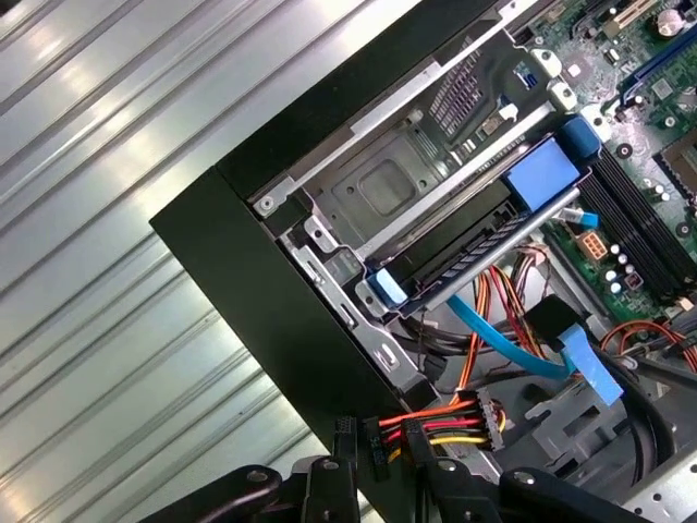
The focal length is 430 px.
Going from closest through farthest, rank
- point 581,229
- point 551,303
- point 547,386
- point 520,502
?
point 520,502 < point 551,303 < point 581,229 < point 547,386

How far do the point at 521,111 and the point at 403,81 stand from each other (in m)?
0.08

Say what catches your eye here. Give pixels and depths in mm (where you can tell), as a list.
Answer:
- red-and-yellow wires [441,420]
- disk [480,227]: 189 mm

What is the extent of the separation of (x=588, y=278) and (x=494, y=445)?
0.692 feet

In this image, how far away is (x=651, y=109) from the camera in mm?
320

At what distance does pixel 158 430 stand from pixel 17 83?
30.5 centimetres

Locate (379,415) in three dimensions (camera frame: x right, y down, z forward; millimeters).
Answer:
(12, 59, 170)

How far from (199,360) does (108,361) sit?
0.249 feet

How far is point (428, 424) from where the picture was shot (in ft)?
0.54

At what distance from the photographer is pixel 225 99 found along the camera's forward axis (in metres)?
0.34

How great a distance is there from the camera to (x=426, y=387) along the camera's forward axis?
0.18m

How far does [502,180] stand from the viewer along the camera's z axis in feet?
0.61

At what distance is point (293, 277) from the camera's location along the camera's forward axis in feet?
0.56

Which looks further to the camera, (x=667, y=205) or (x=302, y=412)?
(x=667, y=205)

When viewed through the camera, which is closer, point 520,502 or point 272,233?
point 520,502

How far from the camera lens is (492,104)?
22.9 cm

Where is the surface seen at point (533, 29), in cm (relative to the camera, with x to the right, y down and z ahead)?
(13.8, -17.7, 31.9)

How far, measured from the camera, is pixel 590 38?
1.047ft
